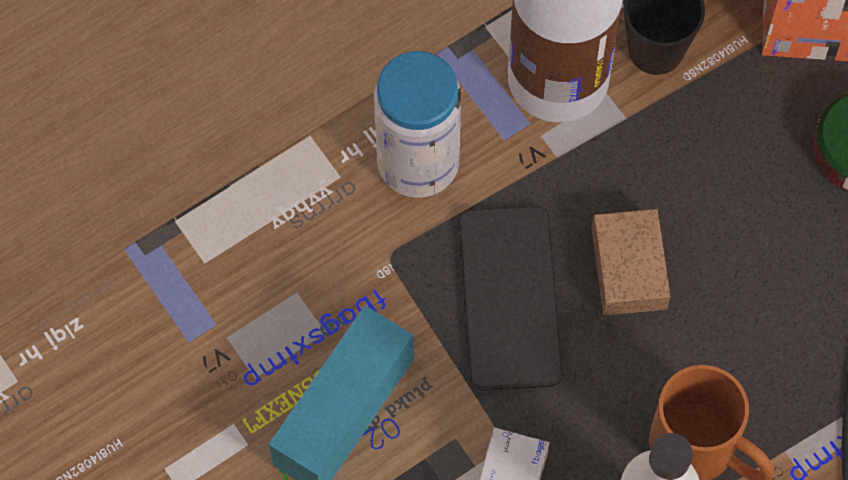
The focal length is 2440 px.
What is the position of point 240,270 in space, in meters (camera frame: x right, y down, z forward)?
(-0.154, 0.026, 2.039)

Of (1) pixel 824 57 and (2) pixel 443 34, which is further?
(2) pixel 443 34

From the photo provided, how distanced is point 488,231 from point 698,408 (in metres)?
0.229

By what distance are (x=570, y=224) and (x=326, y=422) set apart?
0.284 m

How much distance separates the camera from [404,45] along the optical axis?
283.4 cm

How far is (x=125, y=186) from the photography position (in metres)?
2.770

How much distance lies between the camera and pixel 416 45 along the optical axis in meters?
2.834

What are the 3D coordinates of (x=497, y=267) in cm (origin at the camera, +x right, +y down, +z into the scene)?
(6.1, 2.3, 202.9)

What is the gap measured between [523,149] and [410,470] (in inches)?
11.78

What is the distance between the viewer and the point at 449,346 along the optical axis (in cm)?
201.3

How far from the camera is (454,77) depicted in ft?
6.347

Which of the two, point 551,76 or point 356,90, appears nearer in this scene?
point 551,76

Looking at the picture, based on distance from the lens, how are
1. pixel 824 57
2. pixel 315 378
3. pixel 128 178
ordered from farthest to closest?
pixel 128 178 → pixel 824 57 → pixel 315 378

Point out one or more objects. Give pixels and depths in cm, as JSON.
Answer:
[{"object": "block", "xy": [343, 398], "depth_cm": 193.3}, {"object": "box", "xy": [630, 262], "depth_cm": 200.5}]

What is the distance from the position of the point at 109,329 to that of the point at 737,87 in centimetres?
57.5

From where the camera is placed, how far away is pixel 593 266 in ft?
6.687

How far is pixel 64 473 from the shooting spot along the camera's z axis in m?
1.976

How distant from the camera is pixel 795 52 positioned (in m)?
2.098
